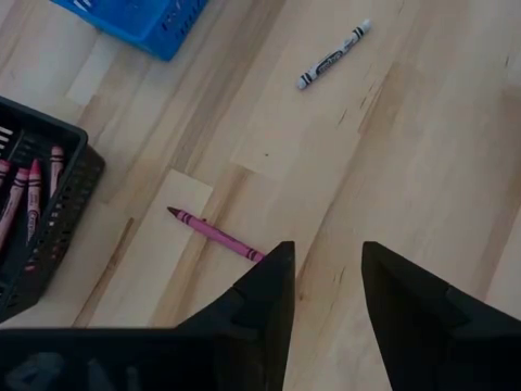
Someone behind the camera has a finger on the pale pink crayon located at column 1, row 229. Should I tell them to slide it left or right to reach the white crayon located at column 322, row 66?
right
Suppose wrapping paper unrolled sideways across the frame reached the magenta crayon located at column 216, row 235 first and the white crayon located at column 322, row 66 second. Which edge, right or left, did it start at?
left
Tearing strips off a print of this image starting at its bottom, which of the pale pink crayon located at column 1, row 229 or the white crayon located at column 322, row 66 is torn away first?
the pale pink crayon
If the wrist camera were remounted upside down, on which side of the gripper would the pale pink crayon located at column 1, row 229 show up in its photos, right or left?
right
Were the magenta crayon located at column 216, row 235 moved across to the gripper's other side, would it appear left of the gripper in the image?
no
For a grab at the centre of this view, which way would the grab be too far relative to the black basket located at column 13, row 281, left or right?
right
